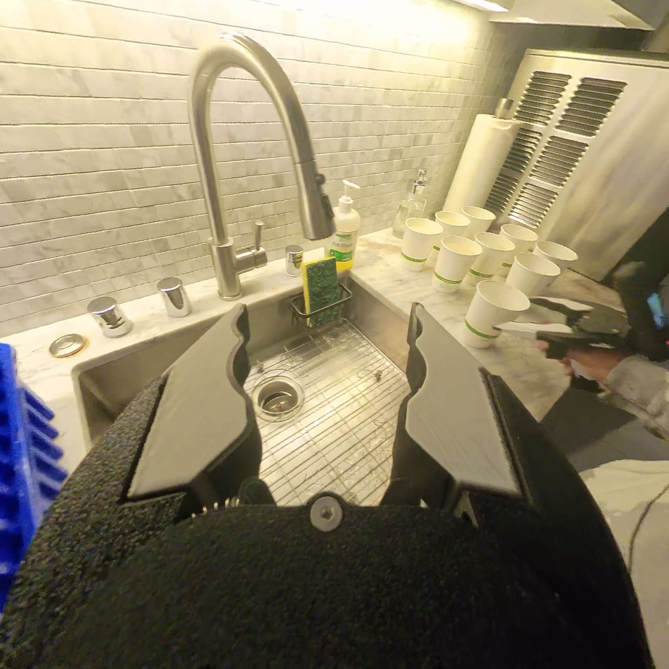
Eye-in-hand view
point (x=602, y=140) depth from viewpoint ... 678 mm
point (x=36, y=76) distance from lens ... 328 mm
point (x=386, y=99) depth (from camera) ... 621 mm
point (x=445, y=434) depth value ... 71 mm
dist point (x=656, y=643) to point (x=602, y=140) ... 966 mm
additional distance point (x=191, y=160) beyond point (x=656, y=643) ... 349 mm
